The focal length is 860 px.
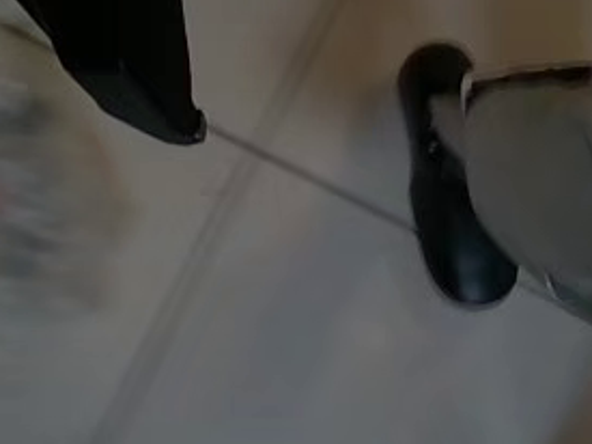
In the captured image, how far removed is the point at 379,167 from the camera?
0.660 m

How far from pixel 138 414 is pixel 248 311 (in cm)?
10.7

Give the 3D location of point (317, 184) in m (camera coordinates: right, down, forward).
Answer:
(0.017, -0.029, 0.657)

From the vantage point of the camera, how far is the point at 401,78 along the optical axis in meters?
0.642

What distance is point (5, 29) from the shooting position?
0.621m

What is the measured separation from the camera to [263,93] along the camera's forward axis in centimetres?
66.7

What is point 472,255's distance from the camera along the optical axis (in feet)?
1.951

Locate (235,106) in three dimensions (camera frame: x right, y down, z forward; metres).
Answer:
(-0.045, -0.088, 0.666)

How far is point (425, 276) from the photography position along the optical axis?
0.649 metres

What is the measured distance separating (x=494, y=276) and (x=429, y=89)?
0.142m

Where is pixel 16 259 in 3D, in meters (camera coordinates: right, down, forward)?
(-0.186, 0.026, 0.591)

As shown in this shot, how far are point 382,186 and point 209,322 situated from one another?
0.165 meters

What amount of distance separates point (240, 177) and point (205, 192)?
2.8cm

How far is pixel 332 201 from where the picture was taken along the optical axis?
65.5 cm

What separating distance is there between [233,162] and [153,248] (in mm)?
88

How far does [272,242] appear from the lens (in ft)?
2.127

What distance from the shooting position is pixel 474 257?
595 mm

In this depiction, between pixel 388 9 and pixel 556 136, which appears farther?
pixel 388 9

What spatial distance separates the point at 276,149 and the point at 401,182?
0.099m

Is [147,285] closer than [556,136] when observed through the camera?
No
